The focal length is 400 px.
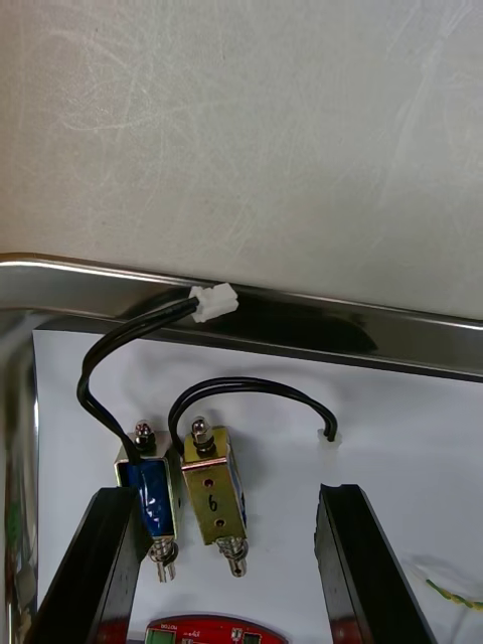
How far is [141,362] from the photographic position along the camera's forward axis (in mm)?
117

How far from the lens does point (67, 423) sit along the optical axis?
0.122 m

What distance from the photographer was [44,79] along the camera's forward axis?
0.097 m

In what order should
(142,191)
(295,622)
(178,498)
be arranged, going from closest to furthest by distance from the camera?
(142,191) → (178,498) → (295,622)

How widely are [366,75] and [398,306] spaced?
0.203 feet

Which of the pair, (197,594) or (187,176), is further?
(197,594)

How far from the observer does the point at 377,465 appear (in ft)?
0.420

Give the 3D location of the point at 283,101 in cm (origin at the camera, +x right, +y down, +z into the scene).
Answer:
(1.3, -5.4, 10.0)

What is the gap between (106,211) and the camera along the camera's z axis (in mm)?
106

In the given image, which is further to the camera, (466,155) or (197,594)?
(197,594)

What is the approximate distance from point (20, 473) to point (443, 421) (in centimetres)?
13.4

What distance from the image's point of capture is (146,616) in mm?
145

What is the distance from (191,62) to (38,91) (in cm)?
3.9

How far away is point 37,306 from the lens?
0.082 meters

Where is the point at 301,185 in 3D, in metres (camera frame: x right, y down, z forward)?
(0.019, -0.034, 0.105)

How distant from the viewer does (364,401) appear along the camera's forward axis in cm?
12.2

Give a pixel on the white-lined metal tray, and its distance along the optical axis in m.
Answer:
(302,322), 0.084 m

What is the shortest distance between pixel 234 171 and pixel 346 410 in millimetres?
78
